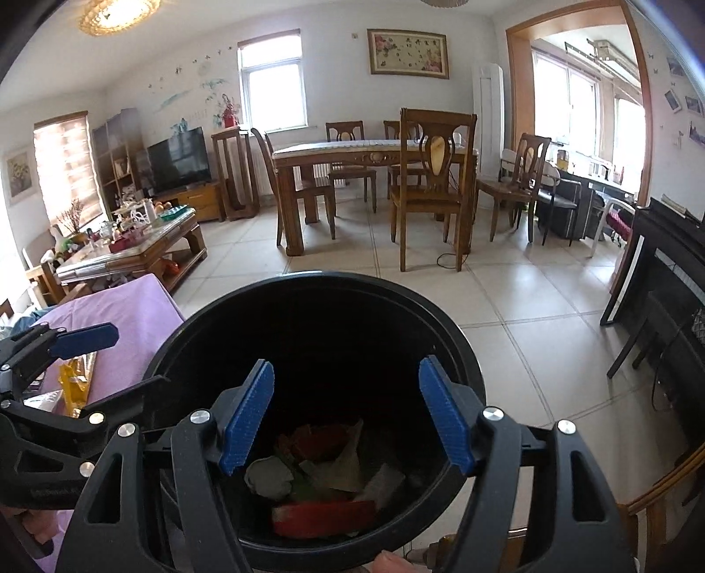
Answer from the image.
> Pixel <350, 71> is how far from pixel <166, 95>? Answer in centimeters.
248.3 cm
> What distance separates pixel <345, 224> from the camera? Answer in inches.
93.7 in
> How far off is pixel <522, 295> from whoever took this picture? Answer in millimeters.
1366 mm
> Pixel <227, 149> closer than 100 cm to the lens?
no
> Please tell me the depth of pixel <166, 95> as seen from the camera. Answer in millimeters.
2282 mm
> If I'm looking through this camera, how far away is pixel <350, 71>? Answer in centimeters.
230.8 cm
